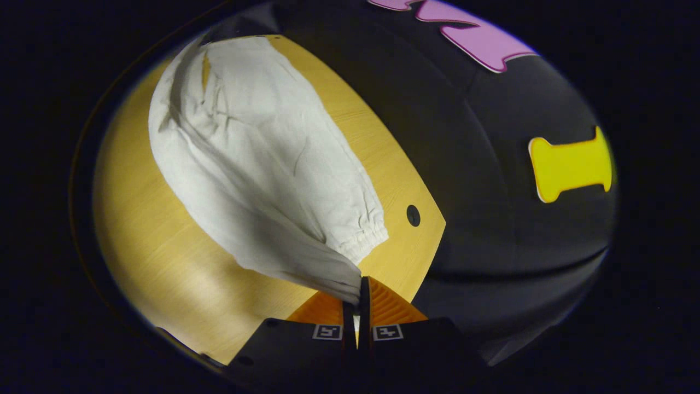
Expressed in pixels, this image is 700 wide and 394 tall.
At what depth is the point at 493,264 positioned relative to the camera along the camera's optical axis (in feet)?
1.202

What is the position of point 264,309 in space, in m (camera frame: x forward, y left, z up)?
(0.159, 0.108, -0.153)

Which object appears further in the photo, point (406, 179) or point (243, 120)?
point (406, 179)

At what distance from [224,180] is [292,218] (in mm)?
101

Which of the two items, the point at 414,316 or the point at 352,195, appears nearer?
the point at 414,316

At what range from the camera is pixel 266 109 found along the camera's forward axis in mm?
224

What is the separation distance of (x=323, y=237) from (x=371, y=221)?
0.089 m

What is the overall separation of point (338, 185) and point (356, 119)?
0.734 ft

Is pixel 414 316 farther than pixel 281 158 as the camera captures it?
No

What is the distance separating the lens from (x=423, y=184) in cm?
45.9

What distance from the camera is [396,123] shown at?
1.319ft

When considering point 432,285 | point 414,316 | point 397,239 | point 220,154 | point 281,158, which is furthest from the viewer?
point 432,285

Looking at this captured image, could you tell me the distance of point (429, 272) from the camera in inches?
20.86

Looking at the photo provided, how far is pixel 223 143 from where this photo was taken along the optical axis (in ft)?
0.555

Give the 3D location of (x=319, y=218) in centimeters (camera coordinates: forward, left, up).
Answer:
(24.1, 4.4, -2.7)

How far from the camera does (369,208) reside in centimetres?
29.3

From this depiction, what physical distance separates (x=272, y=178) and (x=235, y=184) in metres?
0.052

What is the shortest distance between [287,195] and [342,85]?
1.342 feet

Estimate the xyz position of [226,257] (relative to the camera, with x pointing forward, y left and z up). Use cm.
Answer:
(15.7, 14.6, -7.4)

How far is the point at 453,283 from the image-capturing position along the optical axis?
43.2cm

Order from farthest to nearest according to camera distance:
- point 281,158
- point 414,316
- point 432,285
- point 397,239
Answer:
1. point 432,285
2. point 397,239
3. point 281,158
4. point 414,316

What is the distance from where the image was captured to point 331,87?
1.214ft

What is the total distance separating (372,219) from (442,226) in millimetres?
299
